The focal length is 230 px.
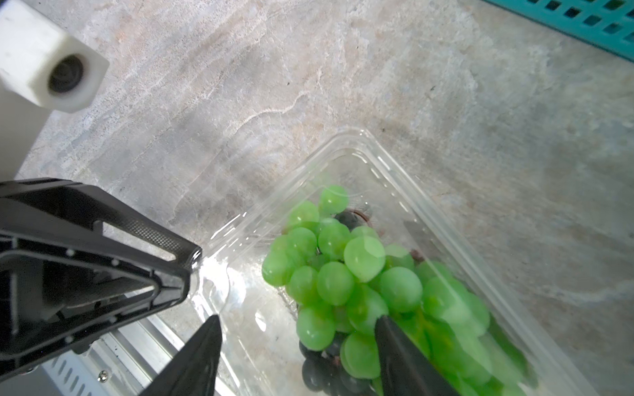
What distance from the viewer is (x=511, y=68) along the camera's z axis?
167mm

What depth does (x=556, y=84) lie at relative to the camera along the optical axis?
0.530 feet

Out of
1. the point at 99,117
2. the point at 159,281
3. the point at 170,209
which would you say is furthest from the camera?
the point at 99,117

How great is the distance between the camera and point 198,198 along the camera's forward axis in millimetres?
207

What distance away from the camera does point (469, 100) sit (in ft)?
0.560

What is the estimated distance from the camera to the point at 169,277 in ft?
0.368

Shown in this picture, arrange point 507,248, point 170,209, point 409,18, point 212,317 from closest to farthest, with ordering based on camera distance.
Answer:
point 212,317
point 507,248
point 409,18
point 170,209

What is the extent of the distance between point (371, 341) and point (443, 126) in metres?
0.146

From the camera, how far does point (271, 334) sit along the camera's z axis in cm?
18.4

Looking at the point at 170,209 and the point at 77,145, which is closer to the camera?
the point at 170,209

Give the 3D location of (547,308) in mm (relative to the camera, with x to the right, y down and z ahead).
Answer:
(147, 66, 153)

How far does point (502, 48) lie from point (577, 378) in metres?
0.206

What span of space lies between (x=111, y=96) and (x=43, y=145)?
110mm

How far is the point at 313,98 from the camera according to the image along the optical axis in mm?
193

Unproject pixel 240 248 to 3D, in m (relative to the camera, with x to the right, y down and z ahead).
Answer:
(-0.066, 0.040, 0.195)

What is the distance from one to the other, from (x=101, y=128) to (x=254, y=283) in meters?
0.233

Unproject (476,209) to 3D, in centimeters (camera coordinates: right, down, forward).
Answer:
(11.1, 0.7, 16.5)

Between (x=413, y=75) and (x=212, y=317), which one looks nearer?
(x=212, y=317)

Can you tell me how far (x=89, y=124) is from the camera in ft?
0.793

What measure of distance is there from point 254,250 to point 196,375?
0.134 metres

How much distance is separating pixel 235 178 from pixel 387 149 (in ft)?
0.429

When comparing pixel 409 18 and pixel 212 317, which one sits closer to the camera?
pixel 212 317

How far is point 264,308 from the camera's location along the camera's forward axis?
7.35 inches
